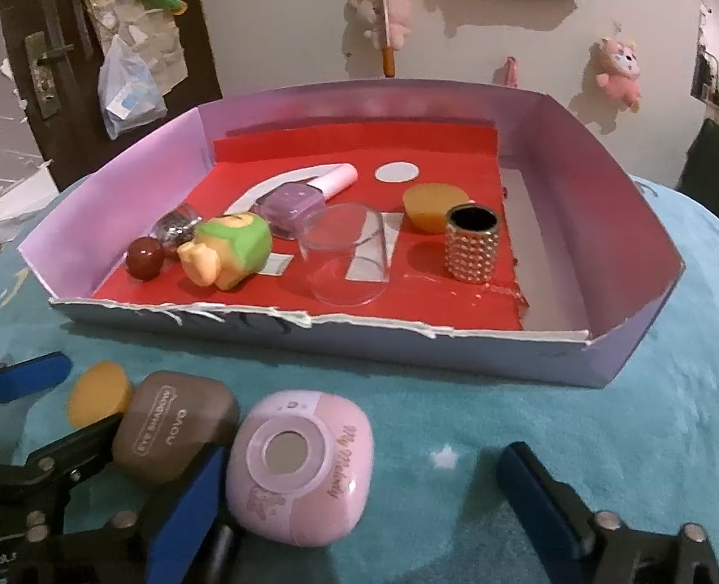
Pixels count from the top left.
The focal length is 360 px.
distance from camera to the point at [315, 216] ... 6 inches
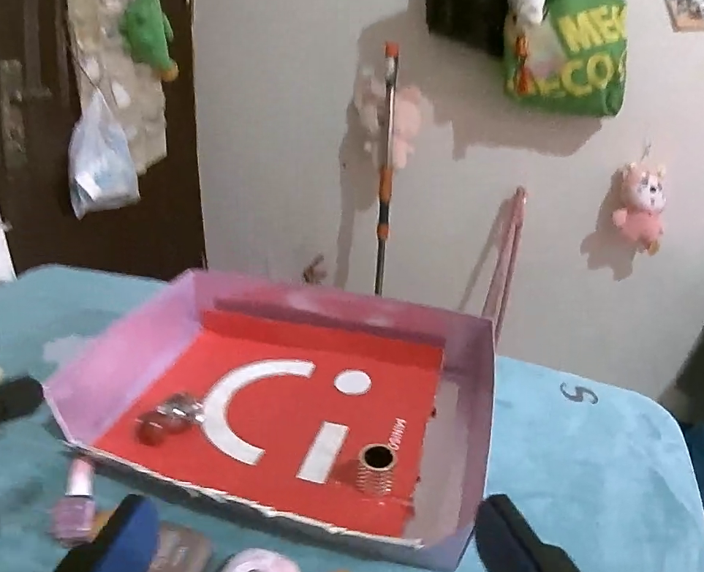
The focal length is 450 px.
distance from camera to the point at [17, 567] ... 8 inches
